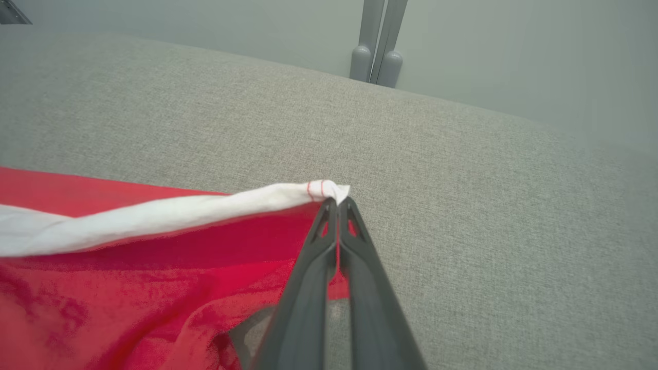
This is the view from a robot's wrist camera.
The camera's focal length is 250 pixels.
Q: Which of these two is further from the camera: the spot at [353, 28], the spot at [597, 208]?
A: spot at [353, 28]
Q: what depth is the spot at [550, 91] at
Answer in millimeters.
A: 493
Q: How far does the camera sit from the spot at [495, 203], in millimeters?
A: 213
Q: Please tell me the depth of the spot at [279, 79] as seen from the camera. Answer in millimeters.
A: 283
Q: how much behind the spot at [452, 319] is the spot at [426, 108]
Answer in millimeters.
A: 111
